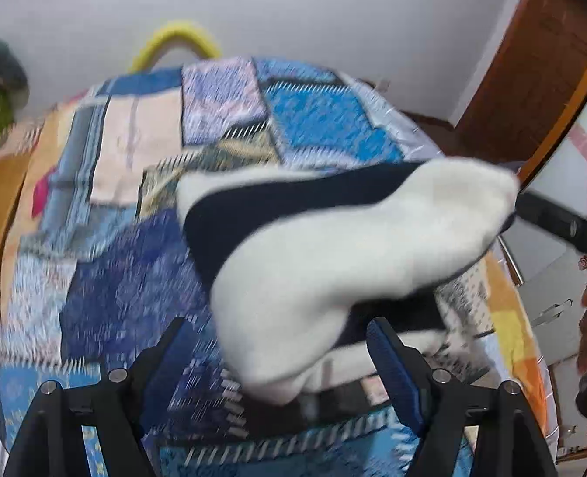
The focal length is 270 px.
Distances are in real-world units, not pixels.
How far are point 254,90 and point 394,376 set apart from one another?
591mm

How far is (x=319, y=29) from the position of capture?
44.33 inches

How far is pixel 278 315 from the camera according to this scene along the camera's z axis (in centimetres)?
13.3

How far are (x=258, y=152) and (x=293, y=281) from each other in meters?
0.313

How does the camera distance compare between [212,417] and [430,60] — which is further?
[430,60]

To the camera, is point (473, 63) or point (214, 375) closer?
point (214, 375)

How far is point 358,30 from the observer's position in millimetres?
1169

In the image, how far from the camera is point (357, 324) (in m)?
0.199

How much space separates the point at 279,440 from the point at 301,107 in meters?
0.561

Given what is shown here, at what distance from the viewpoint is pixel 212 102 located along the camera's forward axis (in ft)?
1.572

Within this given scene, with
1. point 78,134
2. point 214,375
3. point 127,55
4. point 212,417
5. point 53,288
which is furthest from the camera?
point 127,55

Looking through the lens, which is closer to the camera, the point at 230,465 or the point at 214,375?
the point at 230,465

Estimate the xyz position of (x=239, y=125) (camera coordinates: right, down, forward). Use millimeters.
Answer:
(-95, -204, 446)

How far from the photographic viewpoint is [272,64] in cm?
55.9

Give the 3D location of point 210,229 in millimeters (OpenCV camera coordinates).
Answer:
(-63, -7, 200)

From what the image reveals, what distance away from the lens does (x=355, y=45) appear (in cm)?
125.2

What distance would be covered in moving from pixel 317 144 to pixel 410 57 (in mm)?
1643

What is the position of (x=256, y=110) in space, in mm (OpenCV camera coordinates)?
(-68, -246, 470)

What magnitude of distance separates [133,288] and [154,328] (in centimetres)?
4.7

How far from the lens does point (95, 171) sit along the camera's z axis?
1.151 ft

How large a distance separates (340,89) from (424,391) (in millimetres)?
645

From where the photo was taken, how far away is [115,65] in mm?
905

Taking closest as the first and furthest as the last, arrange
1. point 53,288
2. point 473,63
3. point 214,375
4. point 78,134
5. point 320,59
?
point 214,375
point 53,288
point 78,134
point 320,59
point 473,63
